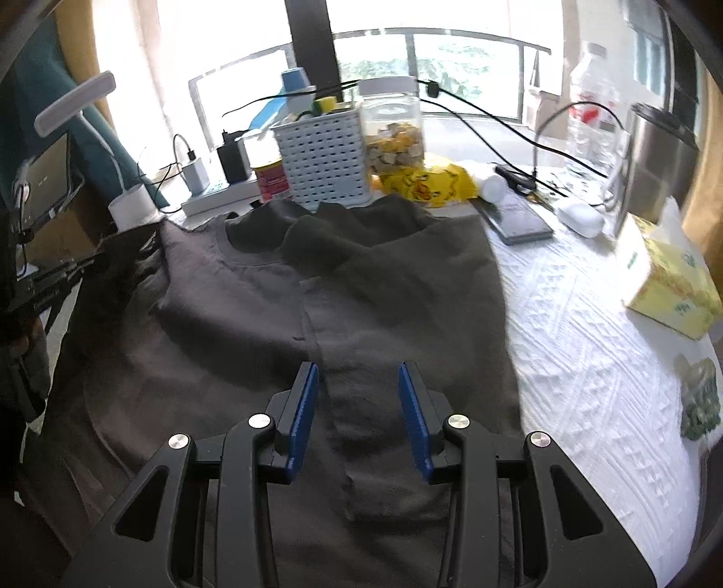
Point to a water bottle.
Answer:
(592, 113)

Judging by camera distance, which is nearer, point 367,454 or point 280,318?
point 367,454

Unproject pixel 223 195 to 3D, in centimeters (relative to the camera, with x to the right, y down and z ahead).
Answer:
(-21.4, -15.9, 38.5)

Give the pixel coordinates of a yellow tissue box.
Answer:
[669,290]

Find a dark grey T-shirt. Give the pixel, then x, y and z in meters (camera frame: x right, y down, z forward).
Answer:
(280, 317), at (-0.061, 0.017, 0.212)

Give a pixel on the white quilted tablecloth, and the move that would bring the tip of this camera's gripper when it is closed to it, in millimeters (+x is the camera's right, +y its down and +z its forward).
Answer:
[588, 362], offset (159, 10, 12)

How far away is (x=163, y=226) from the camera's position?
31.1cm

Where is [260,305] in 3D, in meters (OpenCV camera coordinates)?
(-0.082, 0.009, 0.224)

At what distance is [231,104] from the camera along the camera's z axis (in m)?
1.472

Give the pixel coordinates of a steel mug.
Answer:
(655, 168)

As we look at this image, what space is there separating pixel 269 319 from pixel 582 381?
235 millimetres

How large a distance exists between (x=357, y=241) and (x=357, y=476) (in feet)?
0.610

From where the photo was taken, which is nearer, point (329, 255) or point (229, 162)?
point (329, 255)

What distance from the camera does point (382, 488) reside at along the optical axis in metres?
0.114

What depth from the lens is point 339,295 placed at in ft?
0.707

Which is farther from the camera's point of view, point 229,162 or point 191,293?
point 229,162

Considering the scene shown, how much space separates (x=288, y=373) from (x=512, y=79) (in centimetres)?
220.2

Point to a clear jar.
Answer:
(393, 127)

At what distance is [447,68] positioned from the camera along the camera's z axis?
1319 mm

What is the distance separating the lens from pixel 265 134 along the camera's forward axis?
1.054 ft

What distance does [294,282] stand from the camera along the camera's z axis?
0.236 metres

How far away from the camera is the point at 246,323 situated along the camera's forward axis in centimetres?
19.2

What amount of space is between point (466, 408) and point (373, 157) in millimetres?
260
